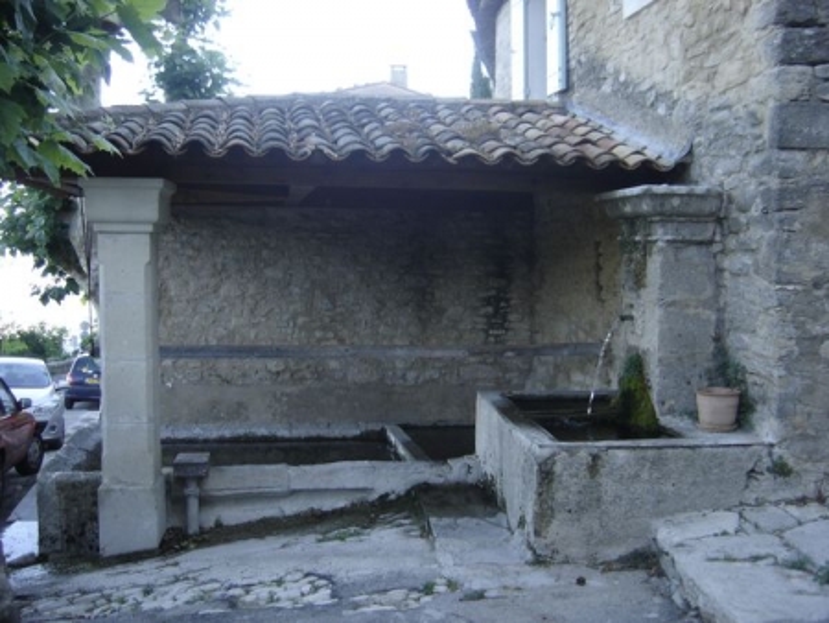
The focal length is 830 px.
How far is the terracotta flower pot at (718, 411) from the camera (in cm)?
463.3
